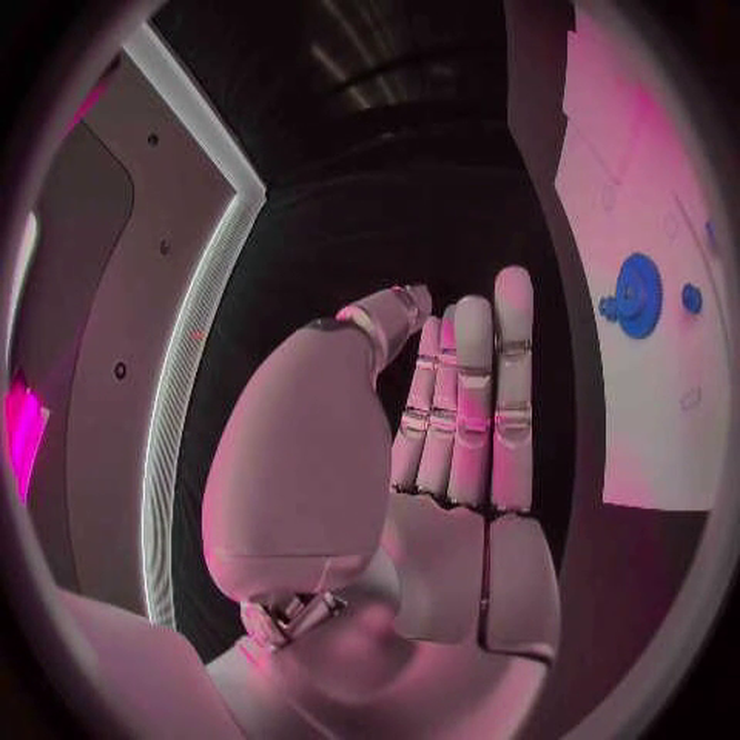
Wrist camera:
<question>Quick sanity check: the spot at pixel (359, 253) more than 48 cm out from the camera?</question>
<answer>Yes.</answer>
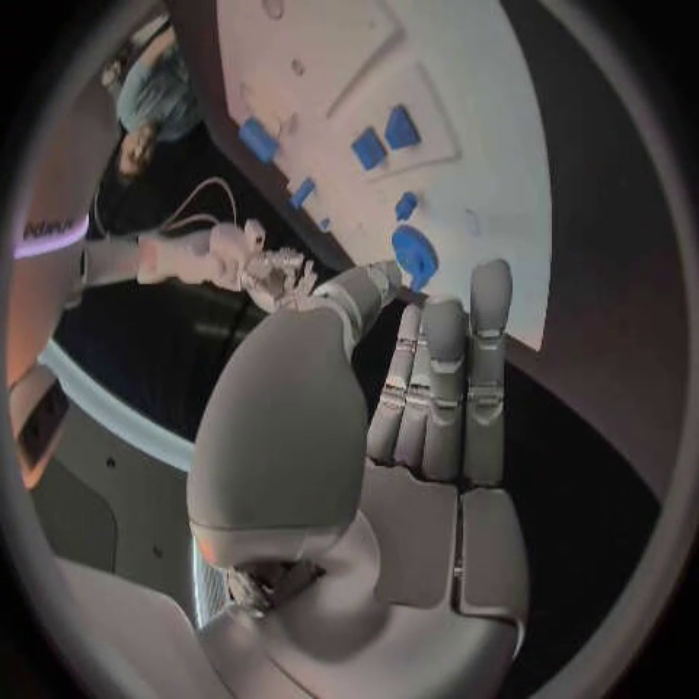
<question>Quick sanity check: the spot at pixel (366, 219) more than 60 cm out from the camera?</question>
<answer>No.</answer>
